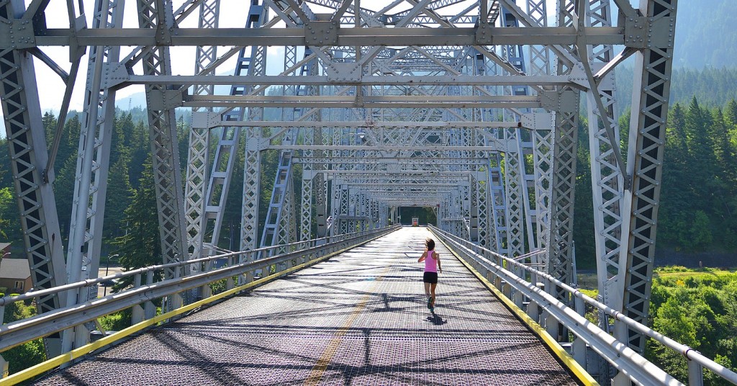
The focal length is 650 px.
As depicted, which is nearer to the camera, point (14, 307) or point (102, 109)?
point (102, 109)

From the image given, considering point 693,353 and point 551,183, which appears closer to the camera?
point 693,353

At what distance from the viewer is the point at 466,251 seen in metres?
26.6

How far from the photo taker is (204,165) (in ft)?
68.2

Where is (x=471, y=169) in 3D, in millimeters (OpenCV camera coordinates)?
(7496, -1698, 47312)

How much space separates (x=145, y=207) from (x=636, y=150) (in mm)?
57127

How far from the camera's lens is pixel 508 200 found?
30.4 meters

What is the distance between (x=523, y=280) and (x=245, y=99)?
956 cm

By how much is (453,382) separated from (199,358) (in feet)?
11.8

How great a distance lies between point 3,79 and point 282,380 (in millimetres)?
6458

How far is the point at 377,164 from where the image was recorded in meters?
59.0

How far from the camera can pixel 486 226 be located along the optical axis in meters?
44.9

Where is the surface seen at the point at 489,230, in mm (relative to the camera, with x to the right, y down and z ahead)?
(7849, 2399, 42188)

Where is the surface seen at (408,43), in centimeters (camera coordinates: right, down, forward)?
(69, -259, 1129)

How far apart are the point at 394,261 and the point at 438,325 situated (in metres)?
20.2

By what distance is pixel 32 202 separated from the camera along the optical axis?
1040 cm

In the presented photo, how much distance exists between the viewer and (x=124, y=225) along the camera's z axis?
71.2 m

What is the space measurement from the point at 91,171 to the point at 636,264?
33.1 ft

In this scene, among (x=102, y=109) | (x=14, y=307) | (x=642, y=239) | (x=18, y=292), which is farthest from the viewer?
(x=18, y=292)

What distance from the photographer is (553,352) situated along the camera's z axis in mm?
9656

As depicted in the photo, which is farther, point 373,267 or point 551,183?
point 373,267

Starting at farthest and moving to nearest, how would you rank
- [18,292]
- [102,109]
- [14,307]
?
[18,292] → [14,307] → [102,109]

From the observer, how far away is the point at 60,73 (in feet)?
36.0
